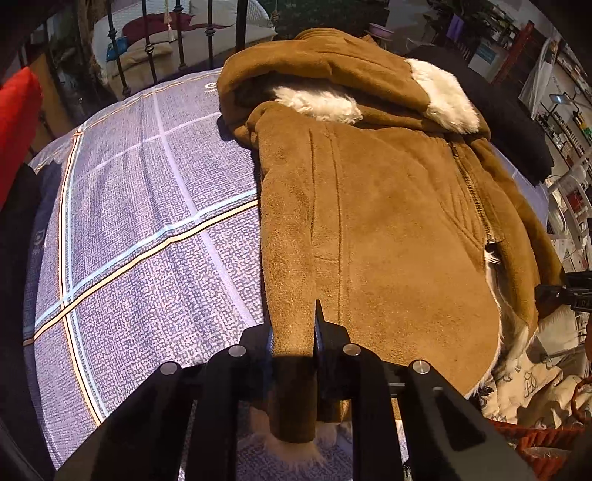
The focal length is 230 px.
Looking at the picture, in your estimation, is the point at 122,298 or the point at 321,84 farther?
the point at 321,84

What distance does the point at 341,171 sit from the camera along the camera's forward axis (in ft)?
0.532

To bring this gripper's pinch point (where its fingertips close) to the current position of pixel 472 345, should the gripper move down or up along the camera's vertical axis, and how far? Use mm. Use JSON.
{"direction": "down", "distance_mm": 37}

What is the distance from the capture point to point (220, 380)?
6.2 cm

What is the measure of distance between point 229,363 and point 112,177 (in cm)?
24.1

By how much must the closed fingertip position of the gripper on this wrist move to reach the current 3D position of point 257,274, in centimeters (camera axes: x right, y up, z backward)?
(-2.6, 1.7, -2.5)

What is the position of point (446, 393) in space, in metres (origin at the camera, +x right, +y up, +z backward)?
(0.049, -0.047, -0.051)

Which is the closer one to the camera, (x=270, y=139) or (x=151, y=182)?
(x=270, y=139)

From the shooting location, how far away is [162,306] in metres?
0.134

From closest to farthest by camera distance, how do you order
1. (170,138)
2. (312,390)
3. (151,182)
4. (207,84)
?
(312,390) < (151,182) < (170,138) < (207,84)

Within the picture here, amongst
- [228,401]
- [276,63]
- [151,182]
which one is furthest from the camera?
[151,182]

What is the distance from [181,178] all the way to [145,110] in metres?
0.194

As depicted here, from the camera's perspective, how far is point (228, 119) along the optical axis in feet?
0.678

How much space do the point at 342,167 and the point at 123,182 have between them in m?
0.218

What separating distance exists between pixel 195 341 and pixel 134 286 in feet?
0.210

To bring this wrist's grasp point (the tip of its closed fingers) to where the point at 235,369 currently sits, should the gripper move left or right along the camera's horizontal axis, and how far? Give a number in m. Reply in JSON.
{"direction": "left", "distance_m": 0.021}

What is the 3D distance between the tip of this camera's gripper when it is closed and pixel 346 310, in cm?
2.9

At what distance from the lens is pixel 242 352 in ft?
0.251

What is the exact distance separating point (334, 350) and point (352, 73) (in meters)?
0.250

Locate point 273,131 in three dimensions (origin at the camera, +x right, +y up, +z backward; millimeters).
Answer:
(-17, 91, -158)

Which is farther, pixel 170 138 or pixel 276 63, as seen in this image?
pixel 170 138

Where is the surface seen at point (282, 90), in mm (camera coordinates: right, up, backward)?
(-13, 157, -185)

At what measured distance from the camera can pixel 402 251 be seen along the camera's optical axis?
0.145 metres

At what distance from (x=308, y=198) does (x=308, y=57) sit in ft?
0.479

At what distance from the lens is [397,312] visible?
12.5 cm

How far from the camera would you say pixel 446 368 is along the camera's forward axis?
0.366ft

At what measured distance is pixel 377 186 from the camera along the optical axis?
165 mm
